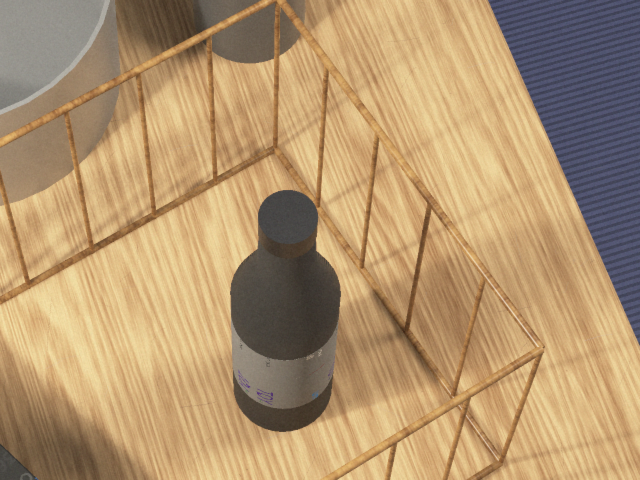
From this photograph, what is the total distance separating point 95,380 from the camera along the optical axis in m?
1.134

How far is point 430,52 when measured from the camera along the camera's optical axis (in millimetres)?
1241

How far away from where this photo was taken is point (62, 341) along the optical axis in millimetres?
1144

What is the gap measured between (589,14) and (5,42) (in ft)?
4.010

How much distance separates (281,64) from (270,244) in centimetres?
32.8

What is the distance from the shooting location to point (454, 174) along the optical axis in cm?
120.2

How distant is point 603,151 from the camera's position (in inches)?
87.91

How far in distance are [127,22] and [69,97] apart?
14.2 centimetres

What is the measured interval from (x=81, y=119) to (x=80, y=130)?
0.039 ft

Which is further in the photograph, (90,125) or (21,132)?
(90,125)

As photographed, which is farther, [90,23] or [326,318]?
[90,23]

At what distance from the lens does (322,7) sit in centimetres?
125.4

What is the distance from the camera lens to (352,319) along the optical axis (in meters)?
1.156

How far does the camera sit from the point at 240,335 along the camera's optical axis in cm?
102.0

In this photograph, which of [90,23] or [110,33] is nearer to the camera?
[110,33]

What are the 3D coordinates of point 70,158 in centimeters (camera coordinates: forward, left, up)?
(118.0, 15.7, 5.1)

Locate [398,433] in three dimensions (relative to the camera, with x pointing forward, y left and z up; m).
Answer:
(0.931, -0.039, -0.096)
